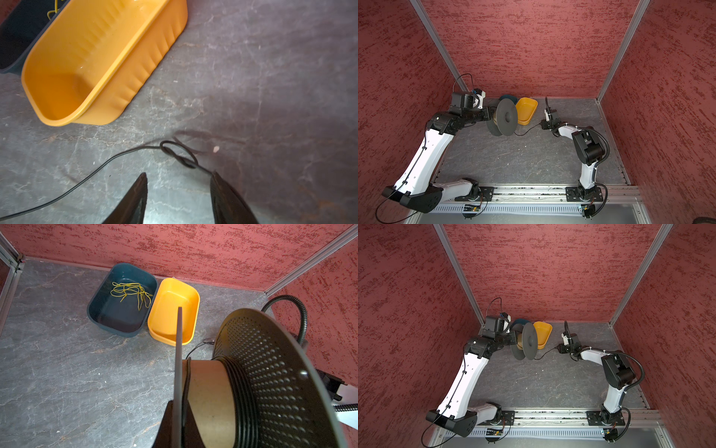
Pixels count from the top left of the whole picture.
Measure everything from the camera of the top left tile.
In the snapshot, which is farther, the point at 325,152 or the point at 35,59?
the point at 35,59

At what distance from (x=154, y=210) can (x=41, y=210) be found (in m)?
0.184

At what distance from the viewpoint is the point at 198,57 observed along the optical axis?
17.9cm

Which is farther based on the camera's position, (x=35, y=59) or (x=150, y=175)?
(x=35, y=59)

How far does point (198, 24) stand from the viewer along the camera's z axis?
19.4 centimetres

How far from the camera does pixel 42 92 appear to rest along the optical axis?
6.75 inches

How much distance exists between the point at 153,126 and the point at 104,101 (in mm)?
66

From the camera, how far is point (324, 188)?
10.9 cm

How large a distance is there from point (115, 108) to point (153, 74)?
0.072m

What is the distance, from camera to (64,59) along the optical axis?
21.3 cm

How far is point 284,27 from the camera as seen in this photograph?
0.510 feet

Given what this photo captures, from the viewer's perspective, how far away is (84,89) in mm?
222

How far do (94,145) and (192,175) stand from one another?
151 millimetres

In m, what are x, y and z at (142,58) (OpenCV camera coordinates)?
(-0.042, -0.056, 0.153)

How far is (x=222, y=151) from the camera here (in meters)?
0.138

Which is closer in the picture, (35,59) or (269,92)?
(269,92)

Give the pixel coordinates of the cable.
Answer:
(151, 147)

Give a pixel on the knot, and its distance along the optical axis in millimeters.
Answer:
[178, 157], 150 millimeters

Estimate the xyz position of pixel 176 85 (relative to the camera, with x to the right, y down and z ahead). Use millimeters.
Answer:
(-1, -30, 177)
